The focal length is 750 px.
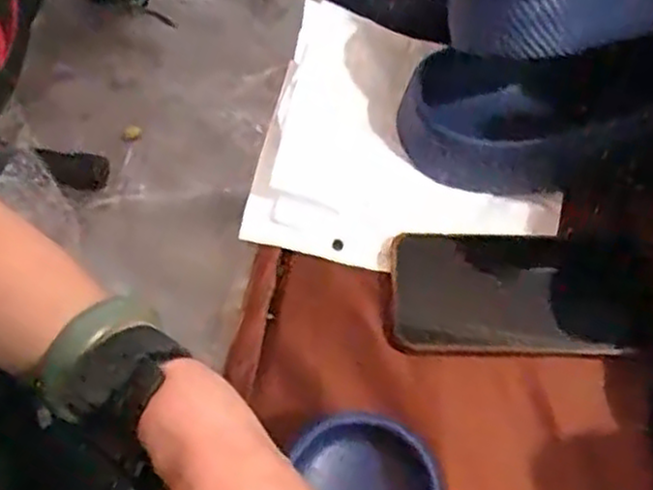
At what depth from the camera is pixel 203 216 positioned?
49.68 inches

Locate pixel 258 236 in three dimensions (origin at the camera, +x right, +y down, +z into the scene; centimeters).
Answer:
(-4.2, -0.5, 46.4)

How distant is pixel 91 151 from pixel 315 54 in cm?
88.5

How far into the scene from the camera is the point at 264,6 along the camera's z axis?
1688 millimetres

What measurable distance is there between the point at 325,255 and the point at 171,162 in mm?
914

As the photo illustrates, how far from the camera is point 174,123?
1362 mm

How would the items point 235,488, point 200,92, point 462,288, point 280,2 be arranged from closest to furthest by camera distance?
point 235,488
point 462,288
point 200,92
point 280,2

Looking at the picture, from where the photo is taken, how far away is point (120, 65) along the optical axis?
142.2cm

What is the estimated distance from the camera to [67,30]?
4.674ft

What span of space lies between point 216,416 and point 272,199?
181 millimetres

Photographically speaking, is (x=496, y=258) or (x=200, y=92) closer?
(x=496, y=258)

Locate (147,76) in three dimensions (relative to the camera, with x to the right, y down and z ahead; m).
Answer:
(-0.337, -0.318, 1.405)

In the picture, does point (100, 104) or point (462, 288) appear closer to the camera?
point (462, 288)

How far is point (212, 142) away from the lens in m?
1.326

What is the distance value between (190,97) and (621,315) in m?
1.087

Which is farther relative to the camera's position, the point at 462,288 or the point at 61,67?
the point at 61,67

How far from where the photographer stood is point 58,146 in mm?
1297

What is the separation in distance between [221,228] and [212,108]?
0.244 metres

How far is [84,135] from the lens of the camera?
4.334 feet

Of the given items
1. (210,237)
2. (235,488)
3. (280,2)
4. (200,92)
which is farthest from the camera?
(280,2)

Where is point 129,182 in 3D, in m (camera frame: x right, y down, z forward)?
(-0.336, -0.106, 1.269)

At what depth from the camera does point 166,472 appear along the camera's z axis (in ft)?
1.034

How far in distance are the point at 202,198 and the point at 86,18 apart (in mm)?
472
